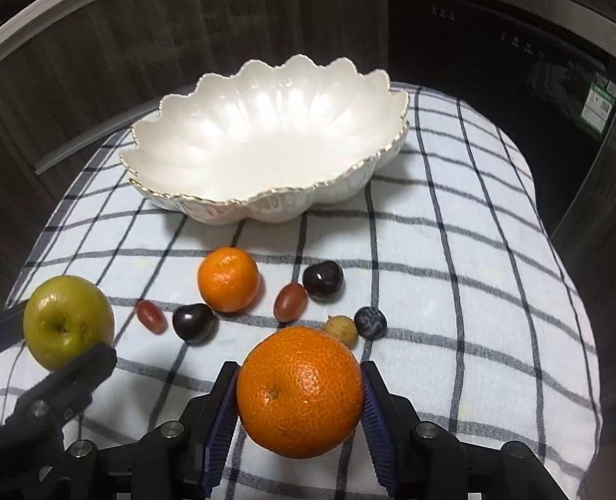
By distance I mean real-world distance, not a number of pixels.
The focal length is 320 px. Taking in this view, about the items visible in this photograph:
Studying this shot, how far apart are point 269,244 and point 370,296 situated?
0.09 metres

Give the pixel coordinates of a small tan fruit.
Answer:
(339,331)

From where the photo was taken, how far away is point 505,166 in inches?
11.64

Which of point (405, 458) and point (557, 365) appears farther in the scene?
point (557, 365)

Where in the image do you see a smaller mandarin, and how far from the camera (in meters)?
(228, 279), 0.202 meters

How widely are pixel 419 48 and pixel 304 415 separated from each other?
0.78 meters

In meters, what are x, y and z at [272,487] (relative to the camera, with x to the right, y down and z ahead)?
(-0.019, 0.132, 0.141)

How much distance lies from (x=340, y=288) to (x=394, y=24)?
2.470 feet

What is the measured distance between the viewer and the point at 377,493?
0.14 metres

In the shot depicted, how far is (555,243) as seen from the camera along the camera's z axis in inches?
17.72

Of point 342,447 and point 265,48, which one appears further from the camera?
point 265,48

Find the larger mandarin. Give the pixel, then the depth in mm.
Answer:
(300, 391), 87 mm

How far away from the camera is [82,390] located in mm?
89

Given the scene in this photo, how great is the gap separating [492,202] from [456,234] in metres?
0.06

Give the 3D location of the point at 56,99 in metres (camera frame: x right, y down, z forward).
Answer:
(-0.576, -0.374, 0.508)

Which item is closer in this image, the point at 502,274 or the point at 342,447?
the point at 342,447

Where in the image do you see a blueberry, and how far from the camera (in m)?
[370,322], 0.192 m

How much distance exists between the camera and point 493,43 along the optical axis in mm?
404

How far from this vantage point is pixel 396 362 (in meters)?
0.18

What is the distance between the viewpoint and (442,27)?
0.50 metres

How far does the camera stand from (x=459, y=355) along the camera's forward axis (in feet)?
0.59
